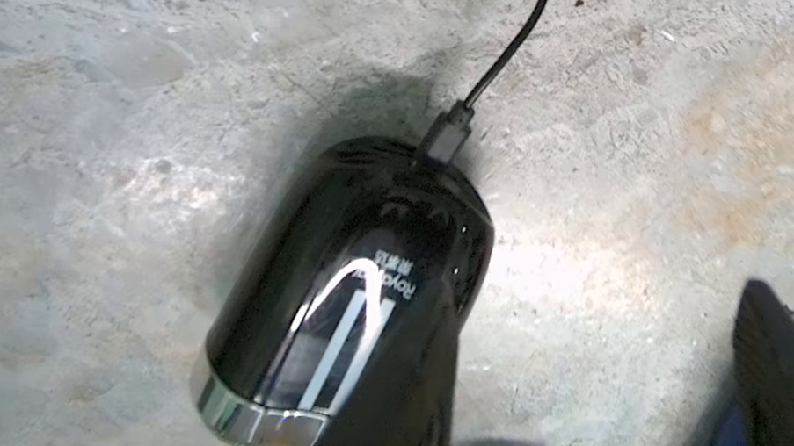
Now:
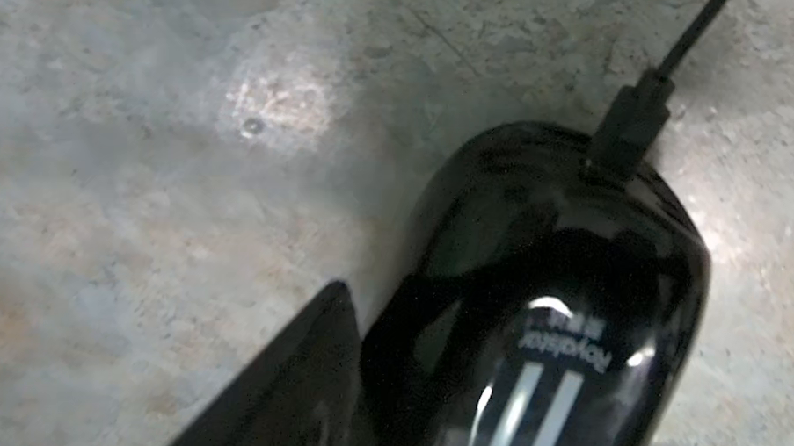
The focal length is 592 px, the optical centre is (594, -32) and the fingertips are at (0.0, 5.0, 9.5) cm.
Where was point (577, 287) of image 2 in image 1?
[393, 240]
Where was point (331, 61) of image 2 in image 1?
[223, 113]
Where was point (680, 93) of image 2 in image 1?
[481, 118]
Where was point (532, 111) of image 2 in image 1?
[372, 134]
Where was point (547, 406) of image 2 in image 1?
[366, 325]
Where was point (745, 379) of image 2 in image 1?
[550, 332]
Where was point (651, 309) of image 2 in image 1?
[446, 256]
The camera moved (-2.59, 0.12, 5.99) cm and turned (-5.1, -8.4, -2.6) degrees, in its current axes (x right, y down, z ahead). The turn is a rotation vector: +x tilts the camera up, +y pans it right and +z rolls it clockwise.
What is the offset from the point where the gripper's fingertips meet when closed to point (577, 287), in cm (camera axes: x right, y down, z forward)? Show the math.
Same point in image 1: (393, 240)
Lens distortion: small
With the camera's turn undone = (393, 240) rotated by (5.1, 8.4, 2.6) degrees = (481, 163)
Shift in y = 163 - 287 = -124 px
Pixels from centre = 163 - (-32) = 195 px
Depth = (focal length * move down - pixels from centre * move ahead) / shift = (592 * 0.12 - 195 * 5.99) / (-124) = (71.04 - 1168.05) / (-124) = -1097.01 / (-124) = 8.8 cm
Right of the camera ≈ -0.3 cm
Down from the camera ≈ 4.5 cm
Offset = (right, down, depth) - fingertips = (-0.3, 4.5, 8.8) - (0.0, 5.0, 9.5) = (-0.3, -0.5, -0.7) cm
Between the fingers? yes
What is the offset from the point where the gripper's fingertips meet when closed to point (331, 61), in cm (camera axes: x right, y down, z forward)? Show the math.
Same point in image 1: (223, 113)
Lens distortion: small, but non-square pixels can throw off triangulation
Depth ≈ 10.6 cm
Right of the camera ≈ -4.7 cm
Down from the camera ≈ 1.5 cm
Offset = (right, down, depth) - fingertips = (-4.7, 1.5, 10.6) - (0.0, 5.0, 9.5) = (-4.7, -3.5, 1.1) cm
Between the fingers? no
